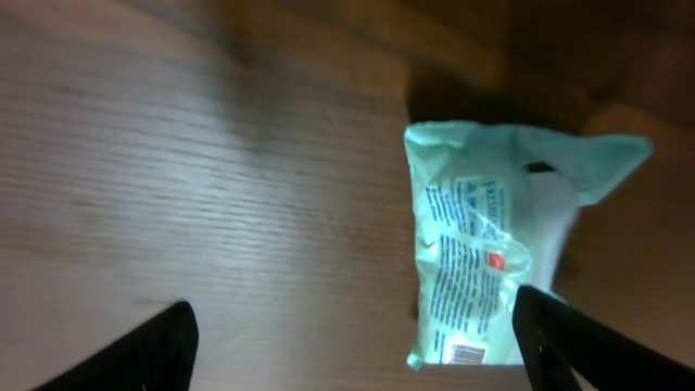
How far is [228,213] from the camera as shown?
141 millimetres

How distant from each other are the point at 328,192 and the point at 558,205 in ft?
0.270

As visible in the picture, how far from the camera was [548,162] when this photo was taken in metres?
0.115

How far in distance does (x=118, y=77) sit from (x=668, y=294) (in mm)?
305

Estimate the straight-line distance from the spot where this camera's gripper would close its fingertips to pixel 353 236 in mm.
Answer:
64

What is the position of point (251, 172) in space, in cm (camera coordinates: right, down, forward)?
(-3.5, -0.8, 13.4)

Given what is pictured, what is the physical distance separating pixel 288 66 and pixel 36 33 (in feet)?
0.238

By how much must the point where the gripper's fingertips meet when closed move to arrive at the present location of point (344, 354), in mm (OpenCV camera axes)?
(0, 55, 103)

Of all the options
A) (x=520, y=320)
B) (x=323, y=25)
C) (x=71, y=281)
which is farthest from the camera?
(x=71, y=281)

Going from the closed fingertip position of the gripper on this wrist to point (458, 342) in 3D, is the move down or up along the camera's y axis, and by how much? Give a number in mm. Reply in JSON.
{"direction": "down", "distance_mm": 26}

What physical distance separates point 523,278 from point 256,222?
0.103 meters

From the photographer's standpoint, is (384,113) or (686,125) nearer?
(384,113)

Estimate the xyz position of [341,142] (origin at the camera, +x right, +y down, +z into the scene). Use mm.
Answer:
(-1, -19, 133)

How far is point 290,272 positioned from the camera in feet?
0.529

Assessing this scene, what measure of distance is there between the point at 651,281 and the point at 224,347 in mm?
245

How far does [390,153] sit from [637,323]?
0.709 feet

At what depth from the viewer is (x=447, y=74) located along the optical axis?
0.411 ft

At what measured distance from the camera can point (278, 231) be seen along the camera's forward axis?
14.9 centimetres

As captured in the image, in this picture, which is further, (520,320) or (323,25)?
(323,25)

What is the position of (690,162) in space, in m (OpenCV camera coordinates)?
(0.161, -0.015, 0.163)

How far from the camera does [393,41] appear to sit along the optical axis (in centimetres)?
11.7

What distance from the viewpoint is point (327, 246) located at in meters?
0.157

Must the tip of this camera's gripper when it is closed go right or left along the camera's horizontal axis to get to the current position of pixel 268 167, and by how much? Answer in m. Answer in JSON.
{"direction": "left", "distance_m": 0.028}

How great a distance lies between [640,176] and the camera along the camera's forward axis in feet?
0.533

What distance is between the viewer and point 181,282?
155 millimetres

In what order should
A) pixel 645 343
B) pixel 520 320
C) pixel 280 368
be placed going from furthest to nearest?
pixel 645 343 > pixel 280 368 > pixel 520 320

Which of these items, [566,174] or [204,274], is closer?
[566,174]
